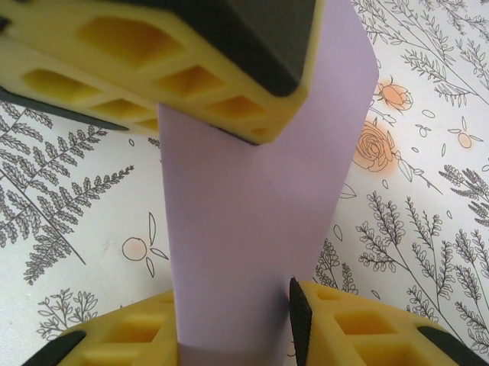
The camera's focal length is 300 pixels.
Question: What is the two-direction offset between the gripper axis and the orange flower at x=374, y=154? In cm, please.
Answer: 6 centimetres right / 2 centimetres up.

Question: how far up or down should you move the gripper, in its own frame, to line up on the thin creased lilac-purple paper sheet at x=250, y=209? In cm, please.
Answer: 3 centimetres up.

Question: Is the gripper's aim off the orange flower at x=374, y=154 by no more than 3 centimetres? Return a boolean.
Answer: False

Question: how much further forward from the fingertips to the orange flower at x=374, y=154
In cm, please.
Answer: 7 centimetres.

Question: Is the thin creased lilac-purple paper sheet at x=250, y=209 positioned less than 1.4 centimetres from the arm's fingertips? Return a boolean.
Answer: False

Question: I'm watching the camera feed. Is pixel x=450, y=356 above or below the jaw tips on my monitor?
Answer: Below.

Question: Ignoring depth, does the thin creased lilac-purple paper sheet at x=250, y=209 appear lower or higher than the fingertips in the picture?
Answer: Higher.

